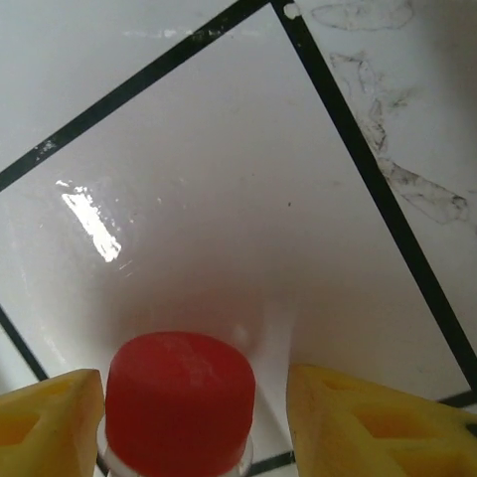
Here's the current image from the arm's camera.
<question>how much left or right till im lined up with the red-capped bottle at (x=180, y=397)</question>
<answer>0.3 cm left.</answer>
